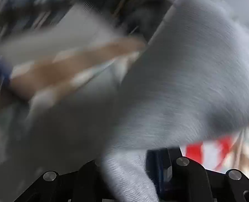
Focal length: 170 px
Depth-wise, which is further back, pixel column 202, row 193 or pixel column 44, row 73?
Pixel column 44, row 73.
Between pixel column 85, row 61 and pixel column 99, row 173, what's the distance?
40.2cm.
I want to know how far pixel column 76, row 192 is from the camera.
6.7cm.
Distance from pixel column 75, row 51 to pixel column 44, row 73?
13.3cm.
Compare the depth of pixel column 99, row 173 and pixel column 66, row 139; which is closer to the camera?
Pixel column 99, row 173.
